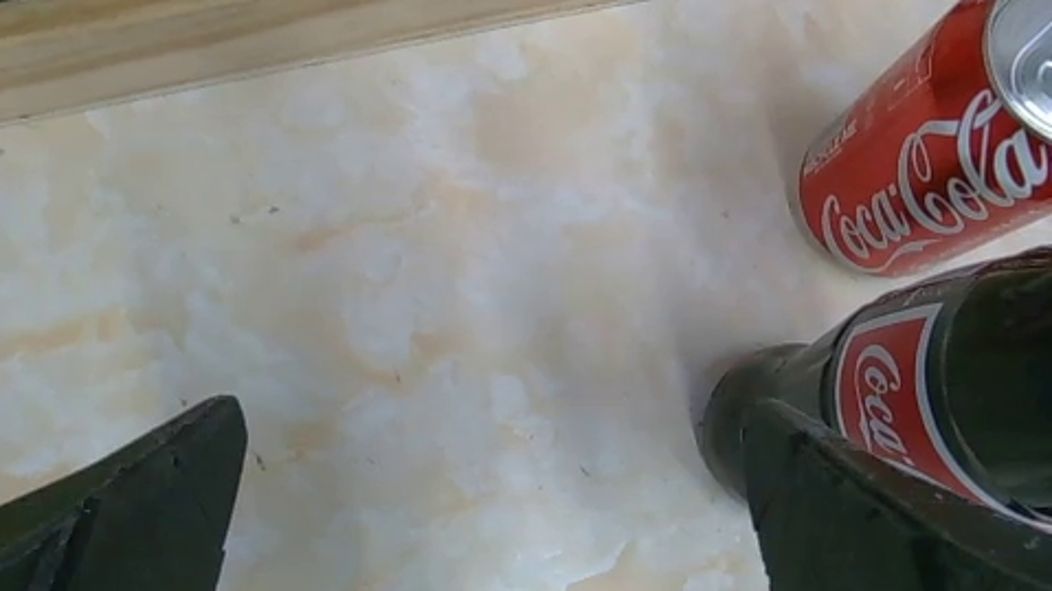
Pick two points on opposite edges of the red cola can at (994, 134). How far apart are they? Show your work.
True size ~ 6.0 cm
Edge pixels: (942, 19), (1032, 217)
Apparent size = sqrt((1032 - 942)**2 + (217 - 19)**2) = 217 px
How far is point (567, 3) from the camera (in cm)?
32.3
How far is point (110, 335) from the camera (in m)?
0.306
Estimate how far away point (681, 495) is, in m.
0.304
